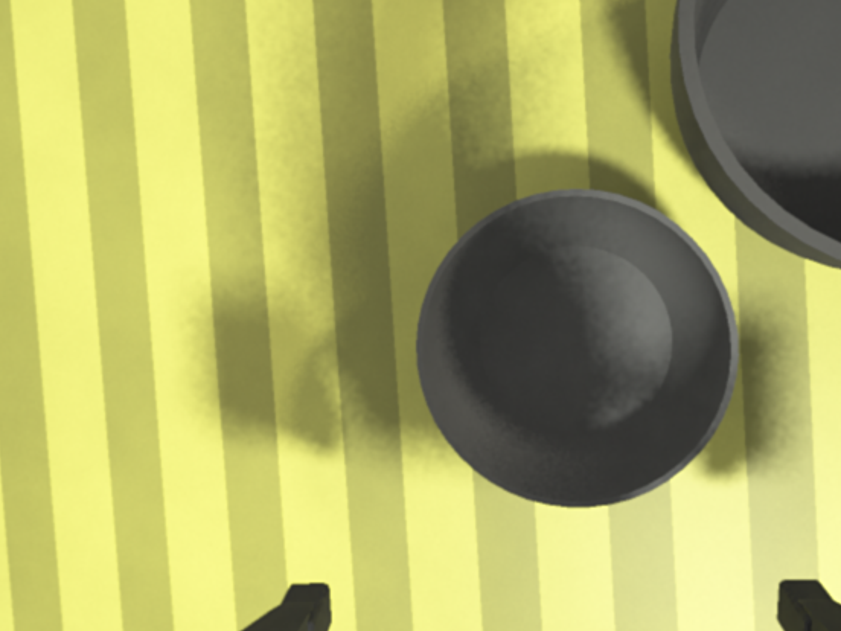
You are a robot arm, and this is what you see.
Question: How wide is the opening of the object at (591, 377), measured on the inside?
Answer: 8.0 cm.

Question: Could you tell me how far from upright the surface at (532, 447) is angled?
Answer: 36°.

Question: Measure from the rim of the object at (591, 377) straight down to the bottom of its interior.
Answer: 2.7 cm.

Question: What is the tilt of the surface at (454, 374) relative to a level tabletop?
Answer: 61°.

